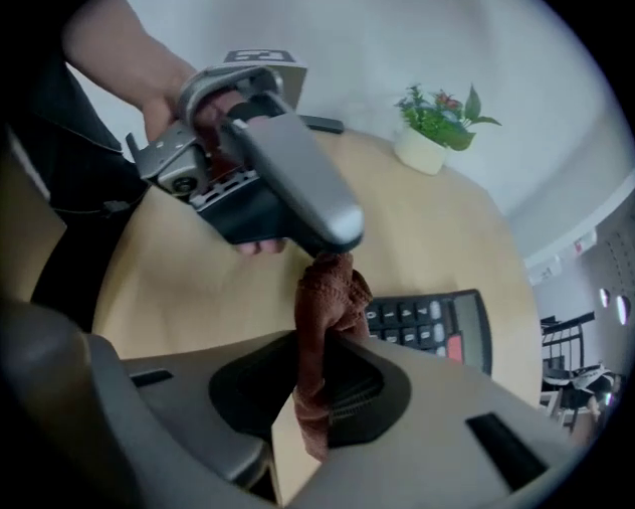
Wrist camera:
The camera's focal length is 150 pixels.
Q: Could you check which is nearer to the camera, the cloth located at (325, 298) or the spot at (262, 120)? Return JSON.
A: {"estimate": "spot at (262, 120)"}
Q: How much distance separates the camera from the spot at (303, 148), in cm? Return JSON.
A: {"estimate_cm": 6.0}
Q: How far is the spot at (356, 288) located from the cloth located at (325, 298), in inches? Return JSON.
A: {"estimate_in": 1.0}
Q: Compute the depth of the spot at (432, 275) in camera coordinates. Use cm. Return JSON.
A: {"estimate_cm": 16.9}
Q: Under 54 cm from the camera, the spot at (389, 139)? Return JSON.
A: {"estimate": true}
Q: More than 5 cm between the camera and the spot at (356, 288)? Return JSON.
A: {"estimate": true}
